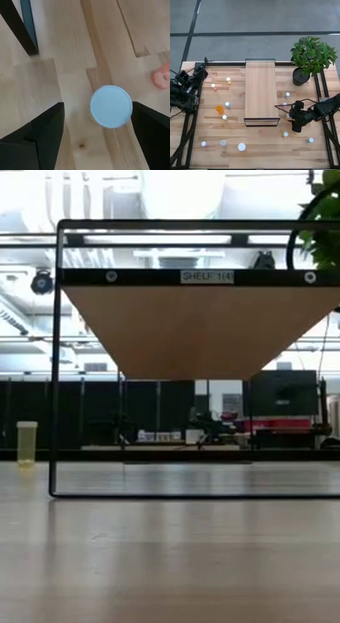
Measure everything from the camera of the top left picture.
how far left-right is the pale white cap seen at (x=111, y=106) relative to the hand
I need it in metres. Answer in JSON. Use signs: + is right. Answer: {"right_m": 0.004}
What's the range from the camera to the pale white cap seen at (x=111, y=106) in metres? Answer in JSON. Answer: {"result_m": 0.089}
To point directly at the pale white cap seen at (x=111, y=106), which way does the arm need to shift in the wrist camera view, upward or downward? Answer in JSON. Answer: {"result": "up"}
